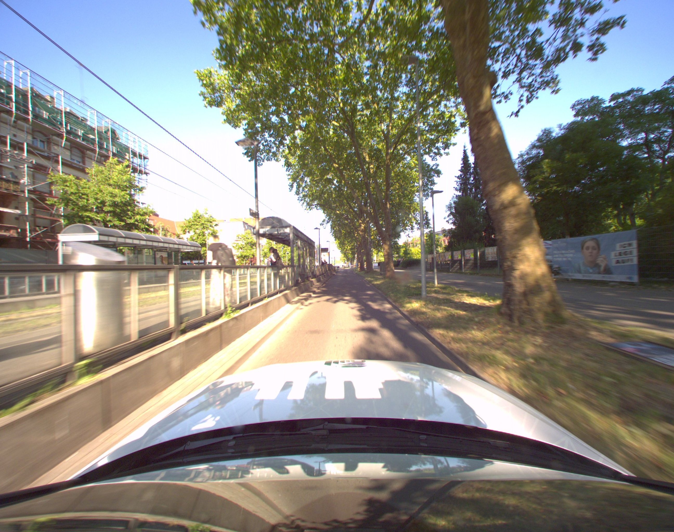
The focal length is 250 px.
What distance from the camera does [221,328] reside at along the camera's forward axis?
4215 millimetres

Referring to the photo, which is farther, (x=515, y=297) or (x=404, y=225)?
(x=404, y=225)

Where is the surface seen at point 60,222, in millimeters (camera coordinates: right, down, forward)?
(-27447, -4035, 24613)

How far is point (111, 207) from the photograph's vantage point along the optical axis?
897 inches

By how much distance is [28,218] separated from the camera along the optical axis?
2212cm

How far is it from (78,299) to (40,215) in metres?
31.8

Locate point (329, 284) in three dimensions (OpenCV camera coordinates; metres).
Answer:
(-0.89, 1.43, 18.38)

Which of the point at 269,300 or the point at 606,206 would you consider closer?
the point at 269,300

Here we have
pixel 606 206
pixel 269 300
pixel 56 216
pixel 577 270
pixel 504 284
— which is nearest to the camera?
pixel 504 284

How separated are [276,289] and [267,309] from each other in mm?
1443

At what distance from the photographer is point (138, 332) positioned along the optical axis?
2724 millimetres

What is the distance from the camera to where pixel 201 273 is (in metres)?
3.86

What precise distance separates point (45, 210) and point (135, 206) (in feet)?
22.2

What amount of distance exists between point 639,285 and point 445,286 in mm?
5923

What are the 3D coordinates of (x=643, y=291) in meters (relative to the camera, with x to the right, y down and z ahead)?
(8.76, 0.78, 7.32)

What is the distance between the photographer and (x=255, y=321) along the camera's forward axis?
18.9 ft

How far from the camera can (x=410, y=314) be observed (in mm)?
6927

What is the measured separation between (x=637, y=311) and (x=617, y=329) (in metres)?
2.43

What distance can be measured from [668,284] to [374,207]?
41.8ft

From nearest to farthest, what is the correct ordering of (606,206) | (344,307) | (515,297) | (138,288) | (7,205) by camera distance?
(138,288), (515,297), (344,307), (606,206), (7,205)

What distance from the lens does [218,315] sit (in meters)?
4.58

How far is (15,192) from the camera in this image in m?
20.5

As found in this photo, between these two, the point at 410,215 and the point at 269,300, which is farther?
the point at 410,215
